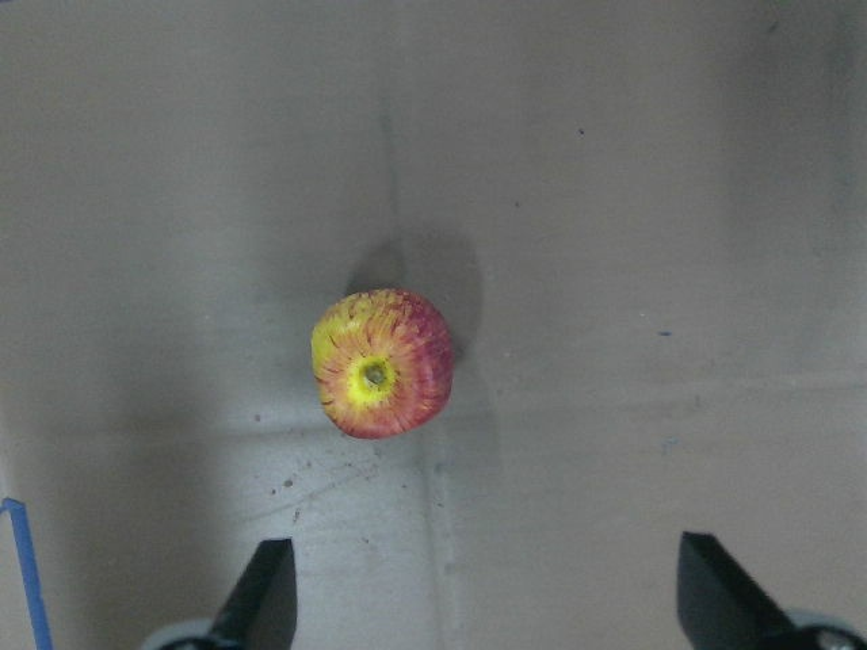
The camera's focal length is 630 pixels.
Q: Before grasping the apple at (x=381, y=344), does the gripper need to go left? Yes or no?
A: Yes
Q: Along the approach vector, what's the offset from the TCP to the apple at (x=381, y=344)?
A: Ignoring sideways offset, the apple at (x=381, y=344) is ahead of the fingertips along the tool axis by 11.2 cm.
